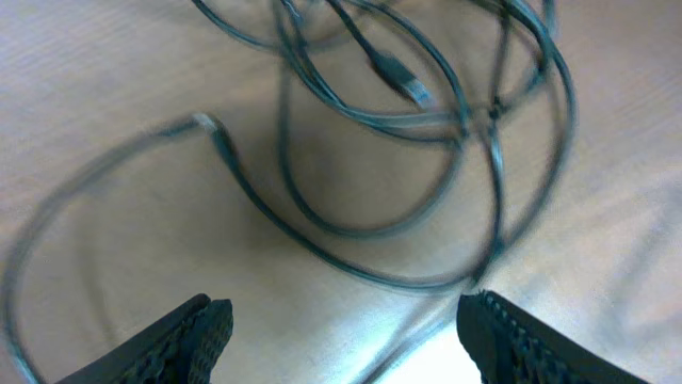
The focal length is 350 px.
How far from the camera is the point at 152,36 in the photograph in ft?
0.743

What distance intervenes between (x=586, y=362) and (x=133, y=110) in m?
0.250

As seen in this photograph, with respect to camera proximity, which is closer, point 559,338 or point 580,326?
point 559,338

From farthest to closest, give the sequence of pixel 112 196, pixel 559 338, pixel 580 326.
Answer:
pixel 112 196
pixel 580 326
pixel 559 338

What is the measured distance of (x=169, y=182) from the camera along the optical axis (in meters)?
0.208

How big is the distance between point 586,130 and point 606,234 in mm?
62

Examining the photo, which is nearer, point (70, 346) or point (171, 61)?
point (70, 346)

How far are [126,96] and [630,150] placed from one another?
0.311 meters

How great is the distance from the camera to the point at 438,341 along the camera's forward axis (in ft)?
0.613

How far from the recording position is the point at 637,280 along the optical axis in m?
0.189

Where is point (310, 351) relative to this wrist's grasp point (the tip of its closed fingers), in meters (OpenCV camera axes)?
(-0.017, 0.053, 0.093)

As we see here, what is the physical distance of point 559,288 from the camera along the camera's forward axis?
0.190 metres

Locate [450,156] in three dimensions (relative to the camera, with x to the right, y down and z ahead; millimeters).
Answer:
(63, -21, 205)

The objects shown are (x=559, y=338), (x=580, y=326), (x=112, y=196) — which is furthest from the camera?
(x=112, y=196)

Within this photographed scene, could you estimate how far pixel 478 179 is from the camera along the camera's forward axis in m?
0.202

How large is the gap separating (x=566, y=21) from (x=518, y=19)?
30 millimetres

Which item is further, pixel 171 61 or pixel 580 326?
pixel 171 61

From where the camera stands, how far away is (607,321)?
0.609 feet

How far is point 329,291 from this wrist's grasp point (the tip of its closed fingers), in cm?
10.1

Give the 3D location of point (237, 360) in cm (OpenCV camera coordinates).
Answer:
(-5.9, 9.2, 18.9)

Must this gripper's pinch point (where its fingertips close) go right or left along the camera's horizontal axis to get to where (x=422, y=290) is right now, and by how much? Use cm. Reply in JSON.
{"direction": "right", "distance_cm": 4.5}

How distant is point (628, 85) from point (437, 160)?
12.7cm

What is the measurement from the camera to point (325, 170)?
206mm

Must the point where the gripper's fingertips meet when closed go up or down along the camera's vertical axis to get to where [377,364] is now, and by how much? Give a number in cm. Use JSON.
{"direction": "down", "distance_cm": 5.9}

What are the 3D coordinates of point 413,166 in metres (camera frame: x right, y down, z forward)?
(0.041, -0.015, 0.205)

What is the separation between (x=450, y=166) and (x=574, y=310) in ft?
0.339

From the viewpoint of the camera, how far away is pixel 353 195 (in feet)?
0.666
